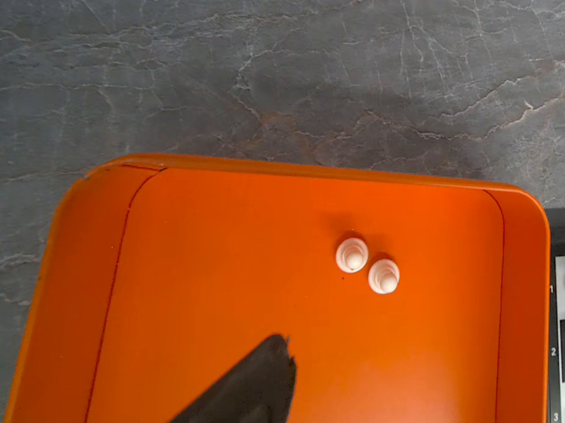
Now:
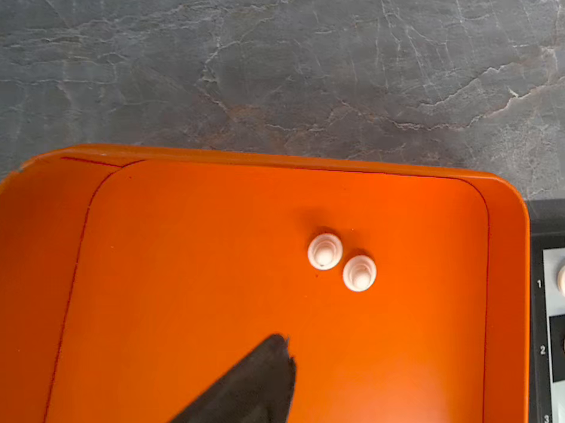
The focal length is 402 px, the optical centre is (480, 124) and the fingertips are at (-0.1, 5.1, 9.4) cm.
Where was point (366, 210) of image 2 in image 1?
[391, 216]
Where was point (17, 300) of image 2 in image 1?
[73, 300]
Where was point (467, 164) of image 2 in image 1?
[484, 174]
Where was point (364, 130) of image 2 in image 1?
[388, 138]
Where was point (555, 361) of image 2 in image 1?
[564, 362]
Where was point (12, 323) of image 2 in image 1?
[69, 322]
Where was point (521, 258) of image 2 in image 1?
[542, 267]
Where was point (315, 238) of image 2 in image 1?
[343, 242]
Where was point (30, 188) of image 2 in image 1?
[90, 194]
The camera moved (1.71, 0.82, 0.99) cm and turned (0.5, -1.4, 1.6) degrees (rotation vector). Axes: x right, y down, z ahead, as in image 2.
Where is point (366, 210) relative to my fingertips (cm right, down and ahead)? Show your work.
Match in image 1: (391, 216)
Lens distortion: small
Without the rotation = (391, 216) rotated by (-0.5, 1.4, -1.6) degrees = (404, 222)
Shift in x = 404 - 366 = 38 px
Pixels from centre = 404 - 480 = -76 px
Depth = (focal length * move right - pixels from centre * move ahead) / shift = (402 * 1.71 - (-76) * 0.99) / 38 = (687.42 - (-75.24)) / 38 = 762.66 / 38 = 20.1 cm
Right of the camera ~ -5.7 cm
Down from the camera ~ 4.0 cm
Offset = (right, down, depth) - fingertips = (-5.7, 4.0, 20.1) - (-0.1, 5.1, 9.4) = (-5.6, -1.1, 10.7) cm
Between the fingers? no
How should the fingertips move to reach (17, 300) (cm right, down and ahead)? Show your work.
Match in image 1: (73, 300)
Lens distortion: small
Without the rotation = (73, 300) rotated by (-0.5, 1.4, -1.6) degrees = (96, 311)
Shift in x = 96 - 17 = 79 px
Pixels from centre = 96 - 480 = -384 px
Depth = (focal length * move right - pixels from centre * move ahead) / shift = (402 * 1.71 - (-384) * 0.99) / 79 = (687.42 - (-380.16)) / 79 = 1067.58 / 79 = 13.5 cm
Right of the camera ~ -15.6 cm
Down from the camera ~ 5.5 cm
Offset = (right, down, depth) - fingertips = (-15.6, 5.5, 13.5) - (-0.1, 5.1, 9.4) = (-15.5, 0.4, 4.1) cm
Between the fingers? no
